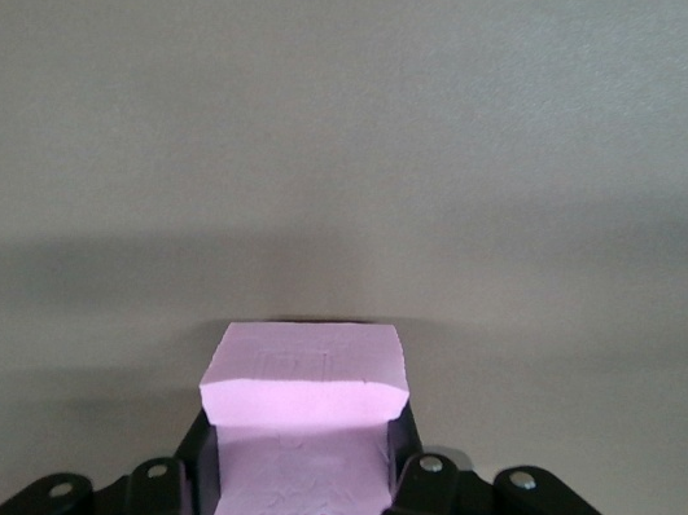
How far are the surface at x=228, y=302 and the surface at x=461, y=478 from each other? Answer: As the crow flies, the surface at x=228, y=302 to the surface at x=461, y=478 is 12 cm.
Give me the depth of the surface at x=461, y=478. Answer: The estimated depth of the surface at x=461, y=478 from the camera is 12 cm.
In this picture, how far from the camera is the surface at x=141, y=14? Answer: Relative to the camera, the surface at x=141, y=14 sits at a depth of 19 cm.
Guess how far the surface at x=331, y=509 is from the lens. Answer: The camera is separated from the surface at x=331, y=509 by 13 cm.
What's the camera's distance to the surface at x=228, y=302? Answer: The camera sees the surface at x=228, y=302 at a depth of 21 cm.
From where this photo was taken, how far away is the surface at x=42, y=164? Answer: From the viewpoint of this photo, the surface at x=42, y=164 is 20 cm away.
